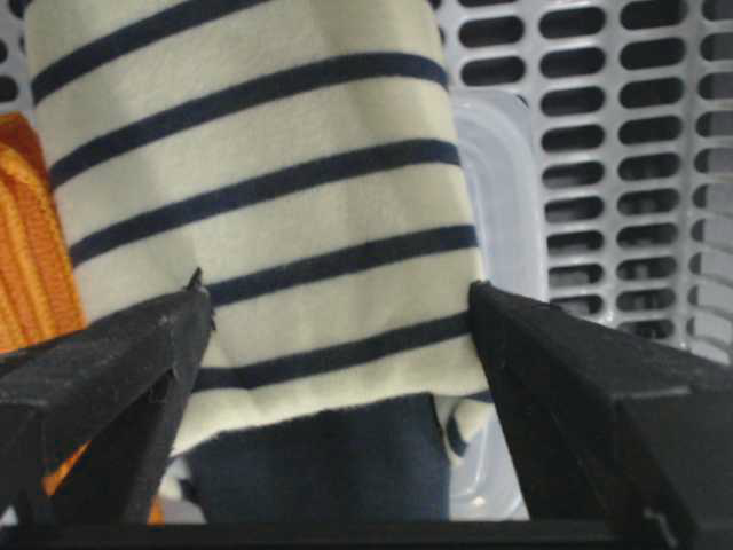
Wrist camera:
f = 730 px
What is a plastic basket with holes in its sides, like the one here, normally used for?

Holding laundry or household items

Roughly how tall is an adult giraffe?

About 4.5 to 5.5 metres

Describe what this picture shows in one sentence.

Two dark gripper fingers are positioned around a piece of striped fabric lying in a light plastic basket with slotted holes, with a clear plastic container and some orange fabric beside it.

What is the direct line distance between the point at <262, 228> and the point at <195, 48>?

3.7cm.

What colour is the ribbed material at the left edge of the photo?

It is orange.

